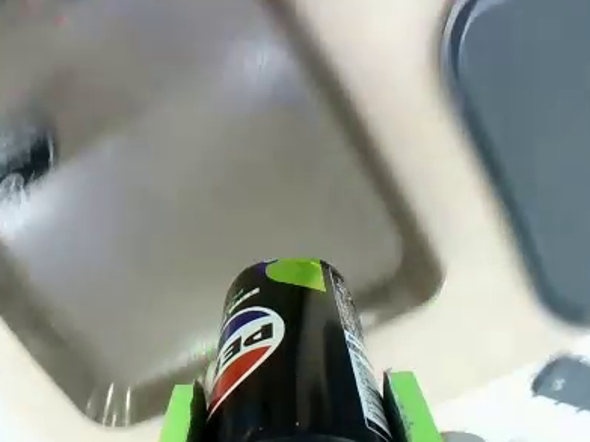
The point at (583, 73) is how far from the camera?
Its depth is about 293 mm.
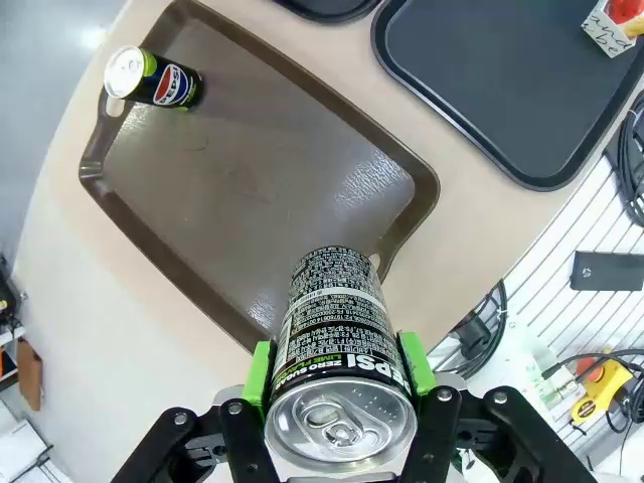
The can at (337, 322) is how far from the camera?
Its depth is about 124 mm.
